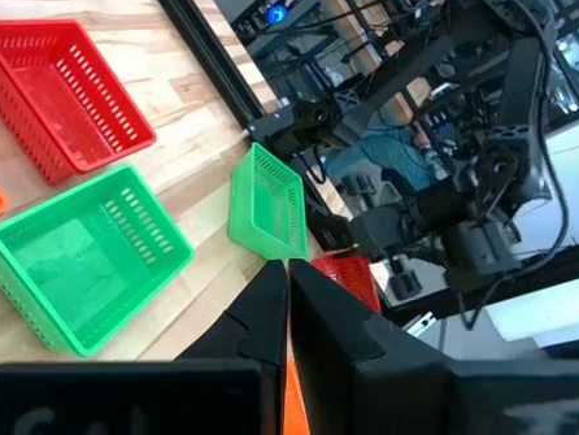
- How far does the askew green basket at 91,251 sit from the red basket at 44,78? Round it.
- Around 0.20 m, point to point.
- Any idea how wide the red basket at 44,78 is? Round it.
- About 0.12 m across.
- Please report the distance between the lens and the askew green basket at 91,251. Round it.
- Looks like 0.41 m.
